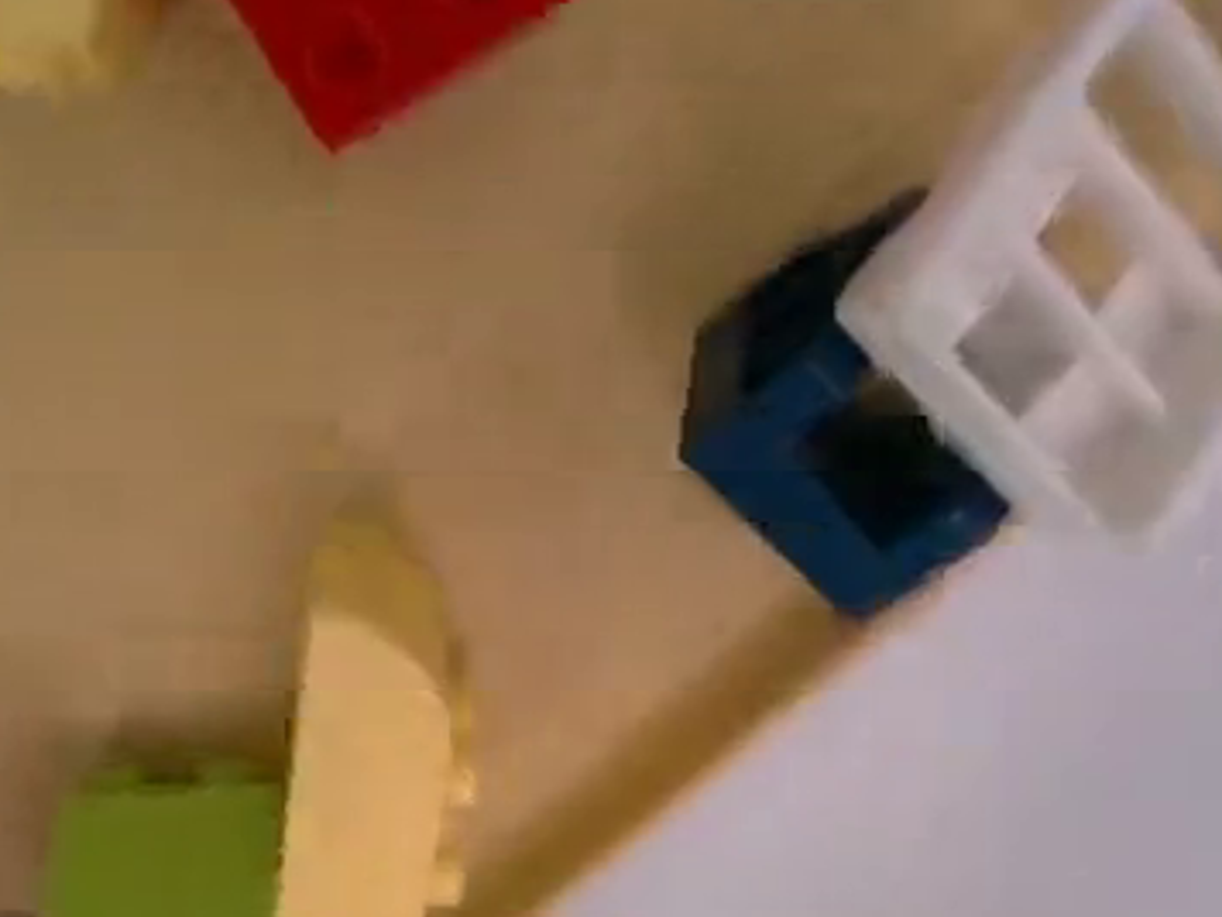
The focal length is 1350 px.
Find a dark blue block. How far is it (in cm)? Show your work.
Position in the image: (818, 451)
Endpoints: (786, 266), (878, 611)
Span in pixels = sqrt((878 - 786)^2 + (611 - 266)^2) = 357 px
Actual span ≈ 4.5 cm
Distance = focal length * actual span / span in pixels = 1350 * 4.5 / 357 = 17.0 cm
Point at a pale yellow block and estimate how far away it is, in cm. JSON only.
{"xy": [375, 760], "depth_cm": 16.7}
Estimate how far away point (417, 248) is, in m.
0.17
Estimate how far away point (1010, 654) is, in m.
0.20
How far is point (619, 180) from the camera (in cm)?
17.2
